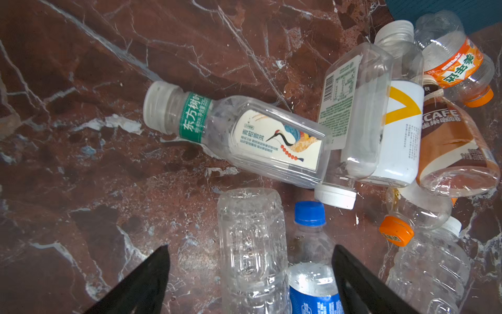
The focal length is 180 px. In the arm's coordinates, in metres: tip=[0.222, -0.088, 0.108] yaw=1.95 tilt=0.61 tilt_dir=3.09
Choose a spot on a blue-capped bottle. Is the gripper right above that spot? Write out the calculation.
Blue-capped bottle: pixel (314, 296)
Where the gripper would land: (231, 229)
Error right in the picture ≈ 0.078 m
Error up in the picture ≈ -0.062 m
Picture right, in the arm's axes = (cos(yaw), sin(yaw)) = (cos(1.95), sin(1.95)) = (-0.370, 0.929)
Picture up, in the arm's axes = (-sin(yaw), cos(yaw)) = (-0.929, -0.370)
Move = error right · picture right + error up · picture up = 0.078 · (-0.370, 0.929) + (-0.062) · (-0.929, -0.370) = (0.029, 0.095) m
Goal = tip + move = (0.222, -0.088) + (0.029, 0.095) = (0.251, 0.007) m
Distance to move = √(0.029² + 0.095²) = 0.099 m
Lined up (within 0.02 m)? 0.099 ≥ 0.02, so no
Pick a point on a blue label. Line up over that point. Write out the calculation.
Blue label: pixel (300, 303)
Where the gripper would land: (231, 229)
Error right in the picture ≈ 0.069 m
Error up in the picture ≈ -0.073 m
Picture right, in the arm's axes = (cos(yaw), sin(yaw)) = (cos(1.95), sin(1.95)) = (-0.370, 0.929)
Picture up, in the arm's axes = (-sin(yaw), cos(yaw)) = (-0.929, -0.370)
Move = error right · picture right + error up · picture up = 0.069 · (-0.370, 0.929) + (-0.073) · (-0.929, -0.370) = (0.042, 0.091) m
Goal = tip + move = (0.222, -0.088) + (0.042, 0.091) = (0.264, 0.003) m
Distance to move = √(0.042² + 0.091²) = 0.100 m
Already lined up (within 0.02 m)? 0.100 ≥ 0.02, so no
